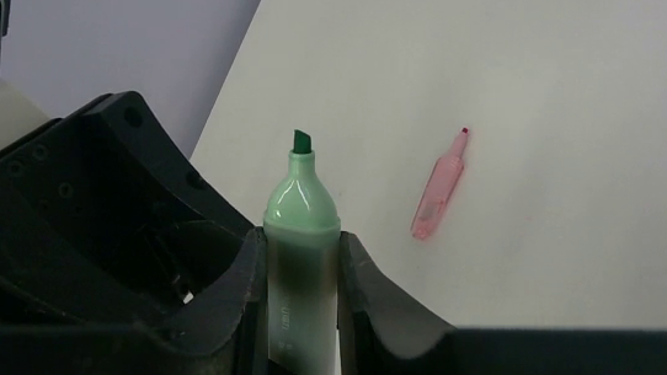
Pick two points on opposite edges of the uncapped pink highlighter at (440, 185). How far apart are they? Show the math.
True size ≈ 11.8 cm
Opposite edges: (416, 238), (467, 129)
Apparent size = sqrt((467 - 416)^2 + (238 - 129)^2) = 120 px
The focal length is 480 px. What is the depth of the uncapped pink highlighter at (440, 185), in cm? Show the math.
Distance = focal length * true size / apparent size = 480 * 11.8 / 120 = 47.2 cm
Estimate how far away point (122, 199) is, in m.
0.180
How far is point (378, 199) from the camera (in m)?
0.509
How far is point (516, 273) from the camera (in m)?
0.401
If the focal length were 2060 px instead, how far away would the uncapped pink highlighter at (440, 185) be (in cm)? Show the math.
Distance = focal length * true size / apparent size = 2060 * 11.8 / 120 = 202.6 cm
